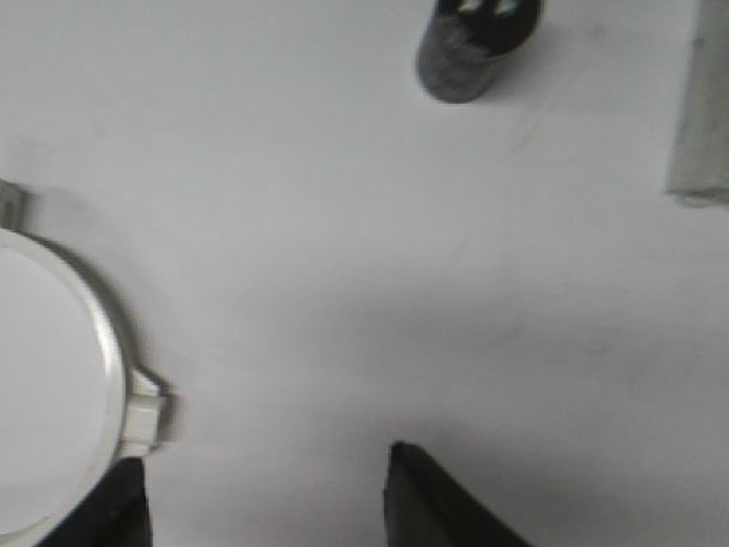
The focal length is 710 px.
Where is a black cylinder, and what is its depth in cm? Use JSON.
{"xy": [479, 19], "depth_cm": 21.0}
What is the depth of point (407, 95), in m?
0.259
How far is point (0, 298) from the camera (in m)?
0.267
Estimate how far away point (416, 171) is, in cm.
25.8
